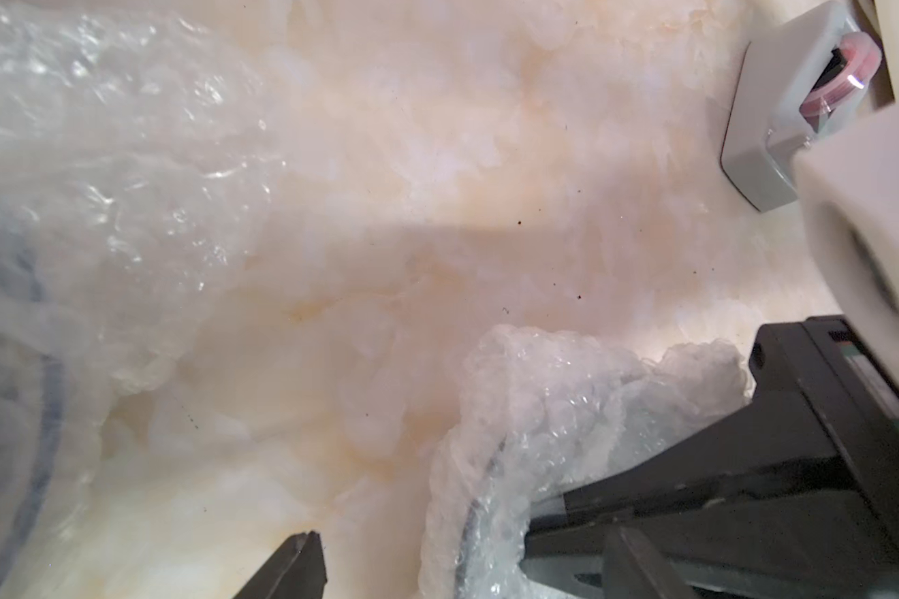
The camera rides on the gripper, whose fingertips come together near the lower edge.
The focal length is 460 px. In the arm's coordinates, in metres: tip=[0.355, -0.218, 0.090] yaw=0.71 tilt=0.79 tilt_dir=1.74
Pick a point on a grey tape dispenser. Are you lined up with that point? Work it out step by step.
Grey tape dispenser: pixel (783, 102)
Where the gripper would land if it went straight down: (362, 497)
Gap right in the image ≈ 0.230 m
Gap up in the image ≈ 0.189 m
Image right, in the arm's axes = (cos(yaw), sin(yaw)) = (cos(0.71), sin(0.71)) = (0.758, 0.652)
Image up, in the arm's axes = (-sin(yaw), cos(yaw)) = (-0.652, 0.758)
Move = gap right × image right + gap up × image up = 0.230 × (0.758, 0.652) + 0.189 × (-0.652, 0.758) = (0.051, 0.293) m
Target = tip + move = (0.355, -0.218) + (0.051, 0.293) = (0.406, 0.075) m
Length of the move = √(0.051² + 0.293²) = 0.297 m
Lined up (within 0.02 m)? 0.297 ≥ 0.02, so no
